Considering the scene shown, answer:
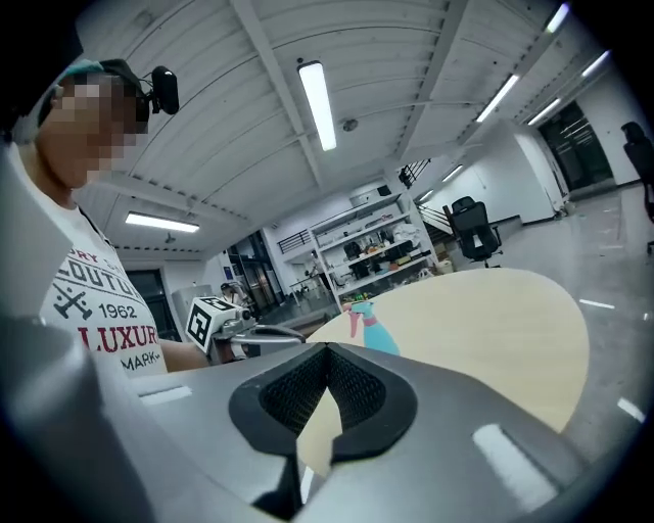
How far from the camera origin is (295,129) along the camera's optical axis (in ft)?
4.68

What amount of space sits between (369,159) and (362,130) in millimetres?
967

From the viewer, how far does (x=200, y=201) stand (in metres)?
1.96

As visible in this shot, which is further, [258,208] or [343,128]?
[258,208]

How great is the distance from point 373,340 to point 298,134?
2.18 m

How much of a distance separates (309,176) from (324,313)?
283.9 centimetres

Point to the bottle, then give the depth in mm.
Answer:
(375, 330), 327 mm

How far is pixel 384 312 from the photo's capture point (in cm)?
71.6

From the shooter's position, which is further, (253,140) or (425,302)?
(253,140)

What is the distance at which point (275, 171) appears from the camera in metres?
2.27

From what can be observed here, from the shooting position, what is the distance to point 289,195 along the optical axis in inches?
125.37

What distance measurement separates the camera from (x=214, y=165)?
1565mm

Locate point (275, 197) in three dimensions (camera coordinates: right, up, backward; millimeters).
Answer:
(-1100, 1457, -3025)

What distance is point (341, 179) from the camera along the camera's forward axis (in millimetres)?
3090

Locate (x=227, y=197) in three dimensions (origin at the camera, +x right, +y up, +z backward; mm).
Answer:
(-1755, 1209, -2309)

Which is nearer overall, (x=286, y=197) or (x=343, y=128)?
(x=343, y=128)

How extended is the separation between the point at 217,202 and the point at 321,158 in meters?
2.01

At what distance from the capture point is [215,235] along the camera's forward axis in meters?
3.28
